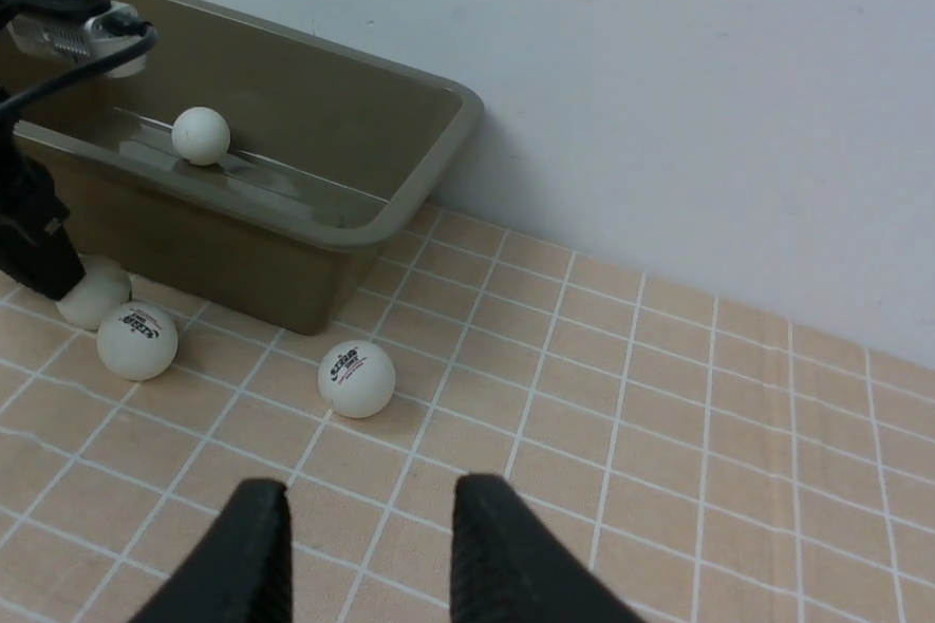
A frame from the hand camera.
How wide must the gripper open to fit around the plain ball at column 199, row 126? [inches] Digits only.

1.5

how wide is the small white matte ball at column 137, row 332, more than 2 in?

No.

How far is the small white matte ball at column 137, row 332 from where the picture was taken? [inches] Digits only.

18.6

